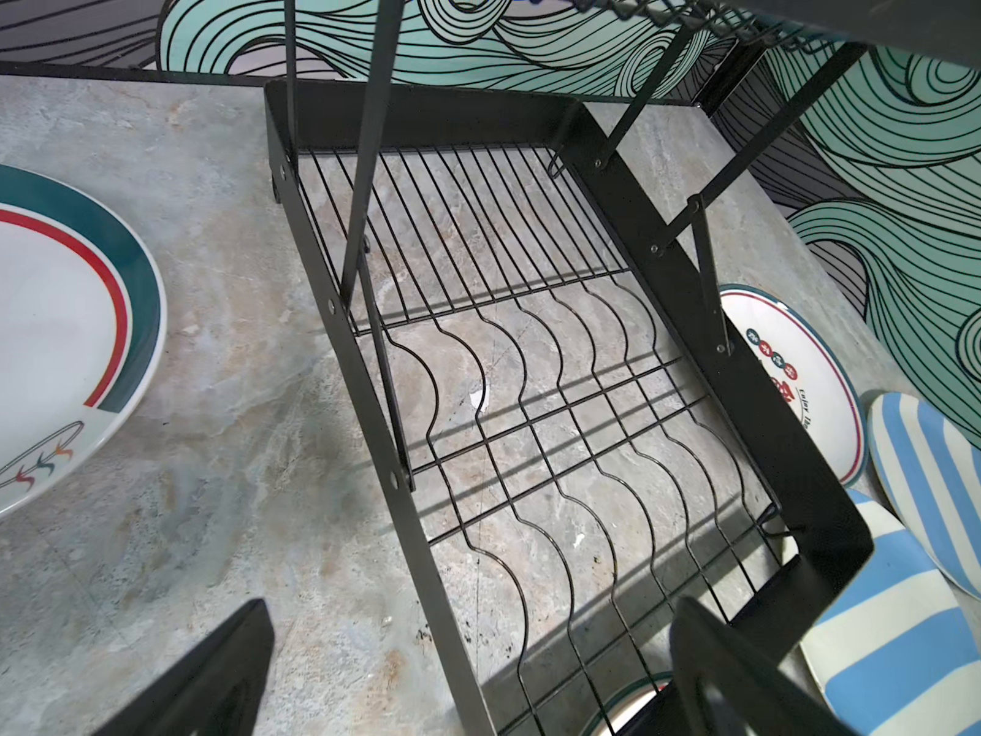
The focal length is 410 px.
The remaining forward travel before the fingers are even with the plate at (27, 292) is 0.156 metres.
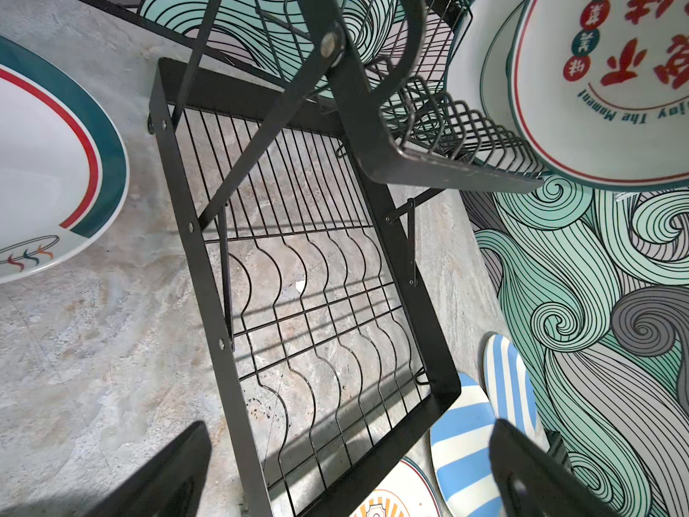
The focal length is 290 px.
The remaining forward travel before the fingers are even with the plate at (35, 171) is 0.173 metres.
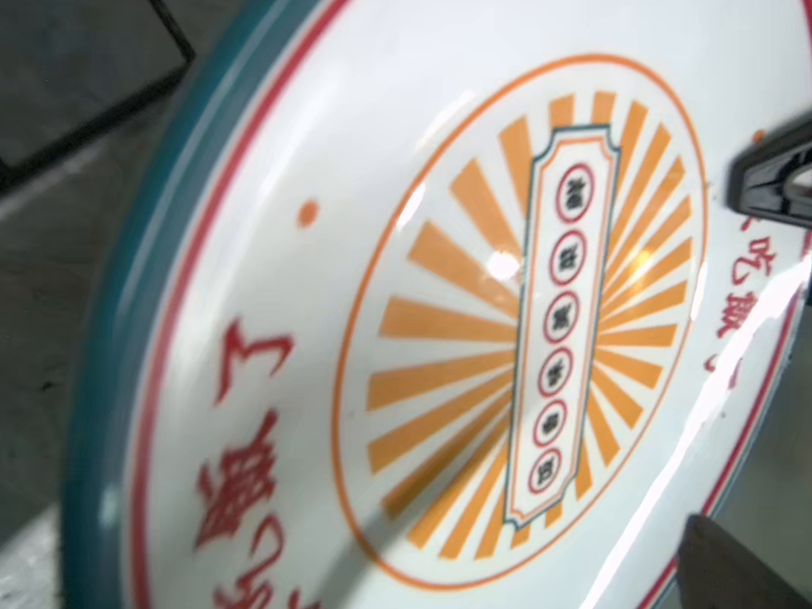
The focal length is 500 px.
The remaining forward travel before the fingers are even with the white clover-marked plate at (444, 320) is 0.022 metres.
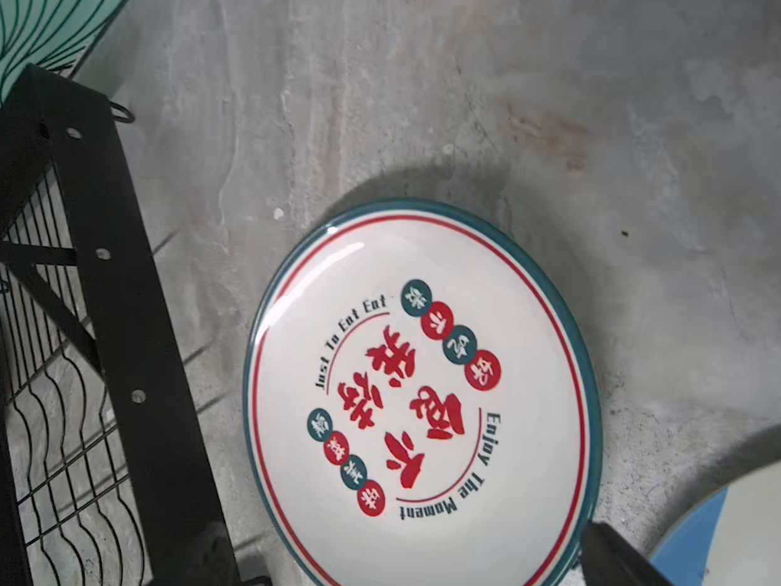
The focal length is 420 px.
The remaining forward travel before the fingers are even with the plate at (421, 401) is 0.119 metres.
